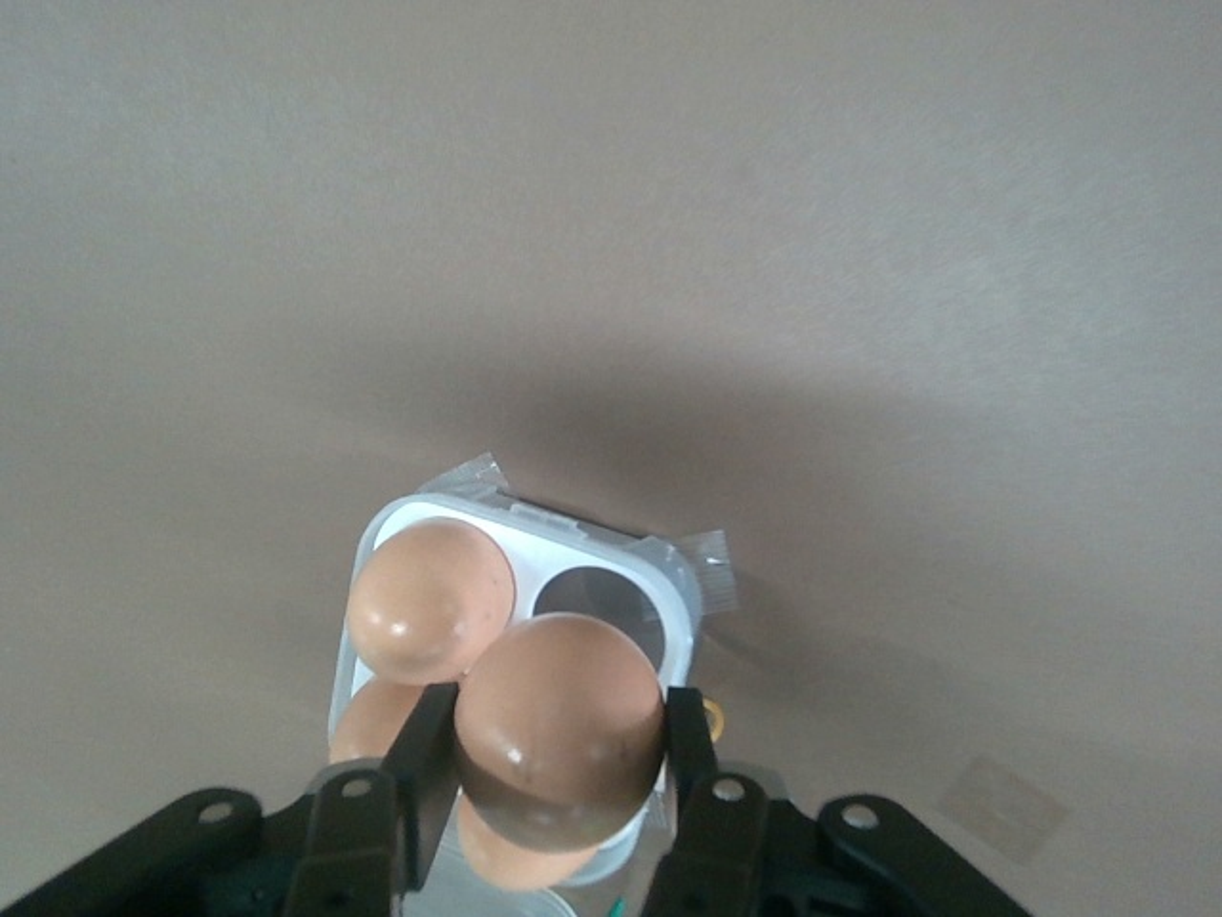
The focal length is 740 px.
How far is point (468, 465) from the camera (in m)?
0.245
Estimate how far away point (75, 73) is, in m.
0.264
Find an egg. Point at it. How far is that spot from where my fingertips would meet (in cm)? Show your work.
Where the fingertips would meet: at (567, 730), depth ≈ 16.4 cm
Egg: at (430, 600), depth ≈ 19.0 cm
Forward = object depth − fingertip depth = 19.0 − 16.4 = 2.6 cm
Right of the fingertips ≈ -3.7 cm
Down from the fingertips ≈ -2.4 cm
Total distance = √(forward² + right² + down²) = √(2.6² + (-3.7)² + (-2.4)²) = 5.1 cm
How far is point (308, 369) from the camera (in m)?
0.256
